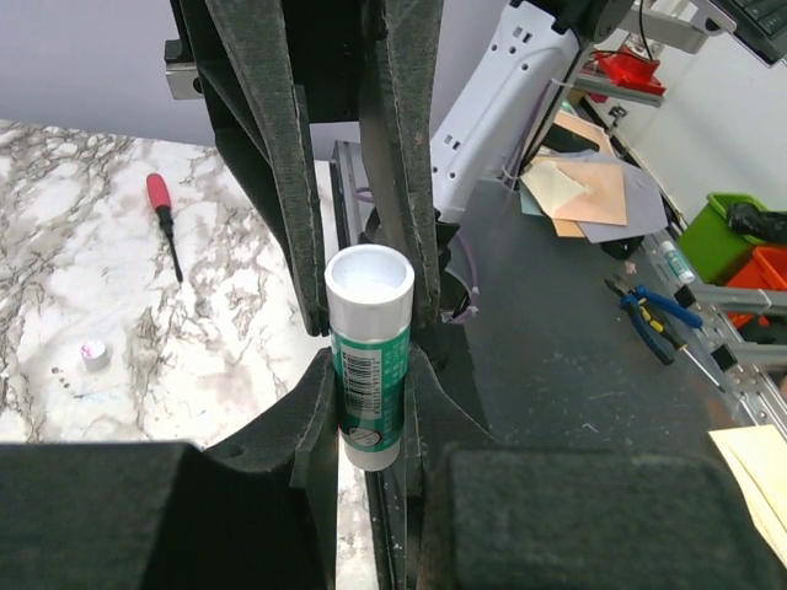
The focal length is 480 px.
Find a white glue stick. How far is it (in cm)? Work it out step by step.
Location: (370, 277)
Opposite edges: (333, 357), (407, 357)
Apparent size = 407 − 333 = 74 px
Real size ≈ 1.7 cm
Distance from the camera = focal length × real size ÷ apparent size = 480 × 1.7 ÷ 74 = 11.0 cm
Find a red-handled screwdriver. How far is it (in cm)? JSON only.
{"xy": [156, 187], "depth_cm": 58.0}
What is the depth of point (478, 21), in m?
0.668
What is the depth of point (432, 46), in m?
0.105
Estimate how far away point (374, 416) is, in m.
0.124
